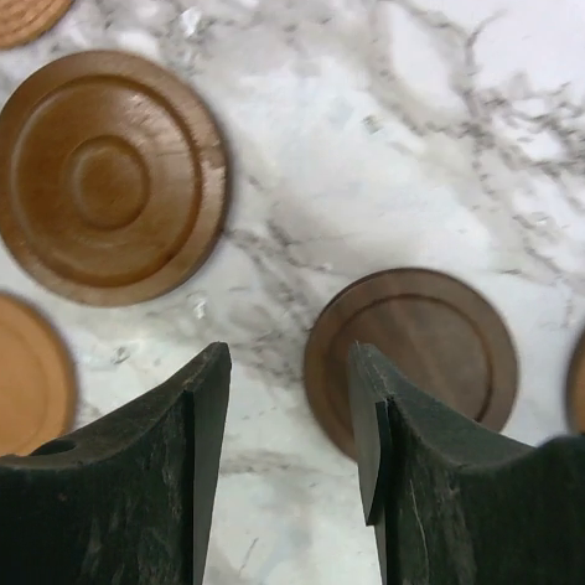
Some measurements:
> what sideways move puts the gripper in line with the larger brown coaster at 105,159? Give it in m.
0.081 m left
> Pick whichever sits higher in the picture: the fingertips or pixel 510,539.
the fingertips
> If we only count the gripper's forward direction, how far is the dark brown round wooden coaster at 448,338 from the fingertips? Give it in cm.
approximately 3.2 cm
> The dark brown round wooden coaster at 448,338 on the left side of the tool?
no
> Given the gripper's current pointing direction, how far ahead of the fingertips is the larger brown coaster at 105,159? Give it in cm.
approximately 10.0 cm
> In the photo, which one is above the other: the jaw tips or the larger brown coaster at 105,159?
the larger brown coaster at 105,159
